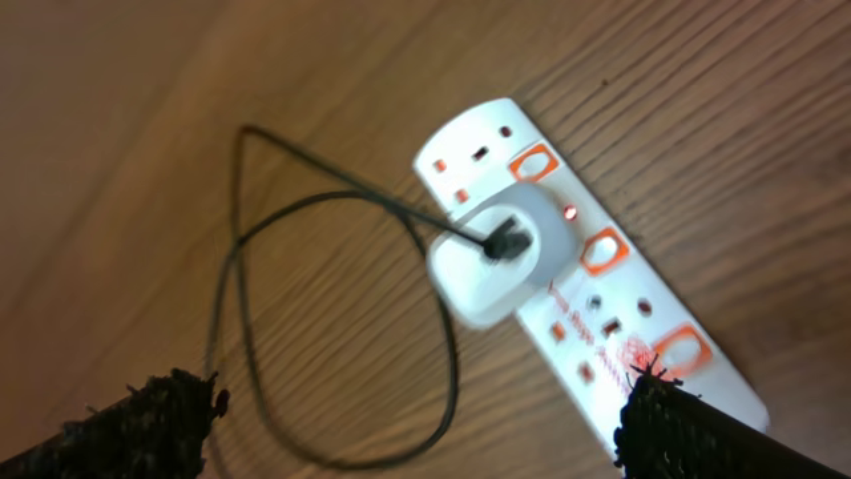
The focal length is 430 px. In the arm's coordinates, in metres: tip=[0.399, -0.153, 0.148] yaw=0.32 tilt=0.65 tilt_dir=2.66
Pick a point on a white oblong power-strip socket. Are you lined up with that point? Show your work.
White oblong power-strip socket: pixel (607, 319)
Spot straight below the gripper: (548, 313)
Error right in the picture ≈ 0.027 m
Error up in the picture ≈ -0.002 m
Picture right, in the arm's axes = (cos(yaw), sin(yaw)) = (cos(0.32), sin(0.32)) = (0.949, 0.315)
Picture up, in the arm's axes = (-sin(yaw), cos(yaw)) = (-0.315, 0.949)
Move = error right * picture right + error up * picture up = 0.027 * (0.949, 0.315) + (-0.002) * (-0.315, 0.949) = (0.026, 0.007) m
New position = tip + move = (0.399, -0.153) + (0.026, 0.007) = (0.425, -0.146) m
Distance to move = sqrt(0.026^2 + 0.007^2) = 0.027 m
Lined up (within 0.02 m)? 0.027 >= 0.02, so no
